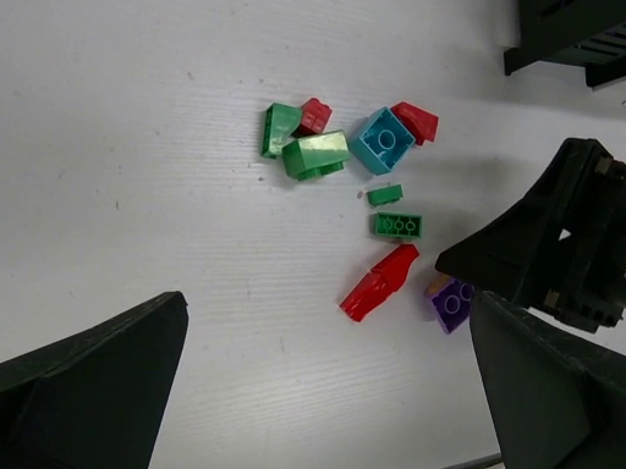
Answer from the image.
To get to the green lego seen at [313, 156], must the black container seen at [618, 14] move right or left in the picture?
=> Left
Is the green lego seen at [313, 156] narrow enough relative to a 2 inches gripper opening?
=> Yes
relative to the black container seen at [618, 14], is the green lego seen at [313, 156] down or up in the photo
=> Down
